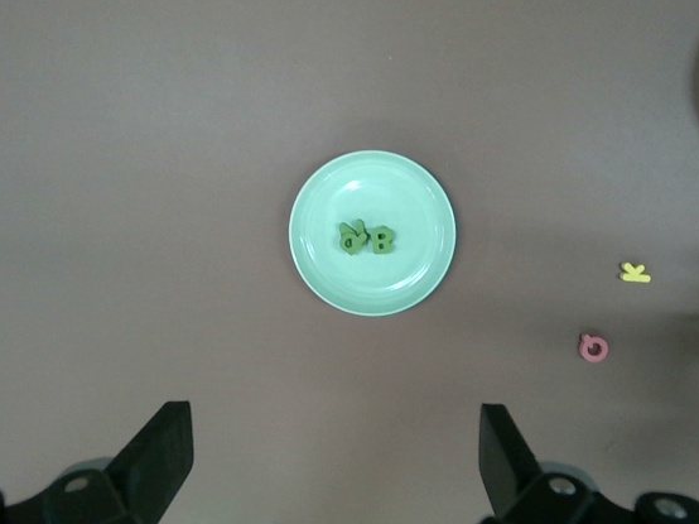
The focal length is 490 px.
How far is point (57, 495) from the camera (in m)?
0.101
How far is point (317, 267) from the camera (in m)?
0.610
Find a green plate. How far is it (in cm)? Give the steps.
Pixel: (375, 187)
Edges: (289, 232), (454, 232)
Apparent size = 454 - 289 = 165 px
Real size ~ 19.9 cm
Depth = focal length * real size / apparent size = 490 * 19.9 / 165 = 59.1 cm
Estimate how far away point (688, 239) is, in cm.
59.1
